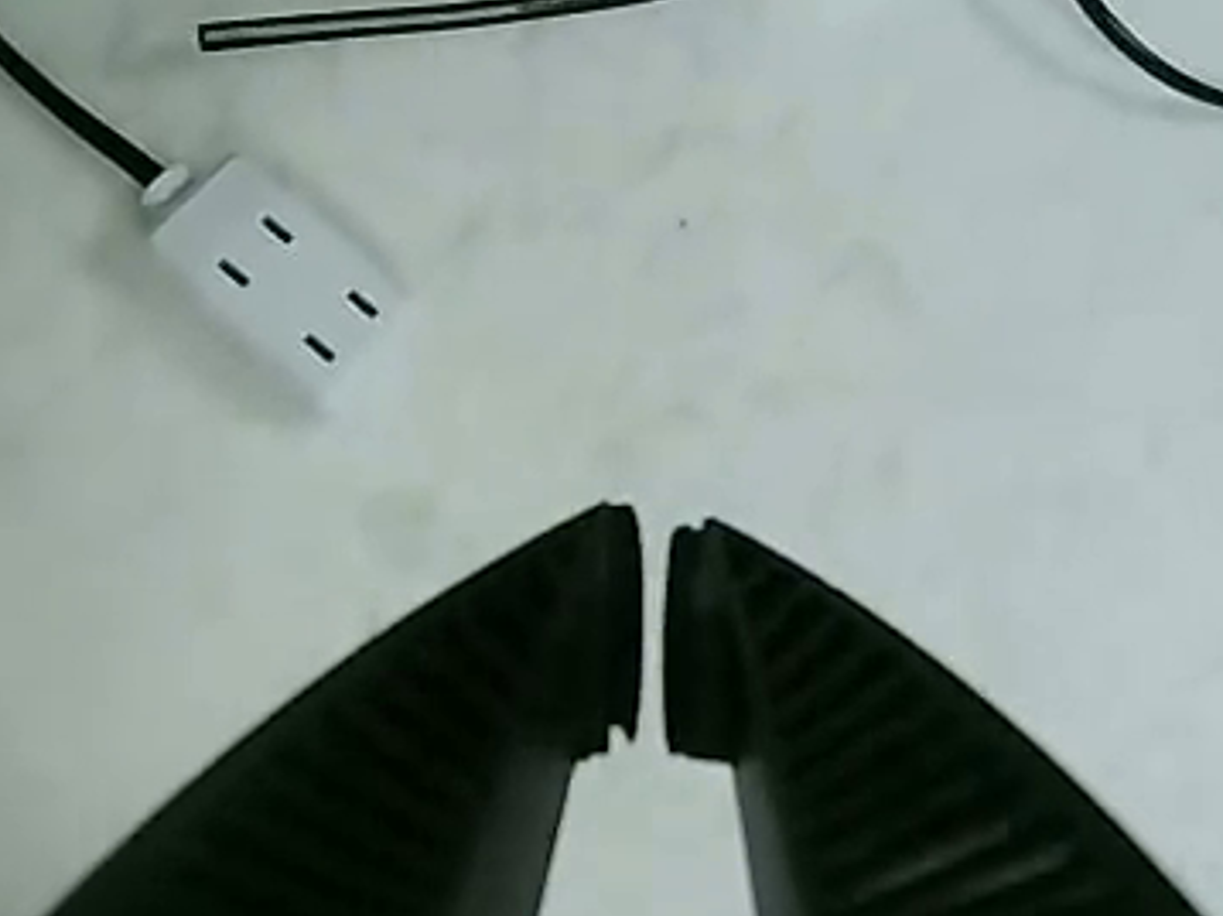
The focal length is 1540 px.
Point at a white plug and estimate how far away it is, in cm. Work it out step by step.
Pixel: (278, 275)
Edge pixels: (175, 195), (368, 348)
Apparent span = √((368 − 175)² + (348 − 195)²) = 246 px
Physical span ≈ 4.6 cm
Depth = focal length × physical span ÷ apparent span = 1540 × 4.6 ÷ 246 = 28.8 cm
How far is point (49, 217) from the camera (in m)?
0.305
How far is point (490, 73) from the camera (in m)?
0.336
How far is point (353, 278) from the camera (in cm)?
30.4
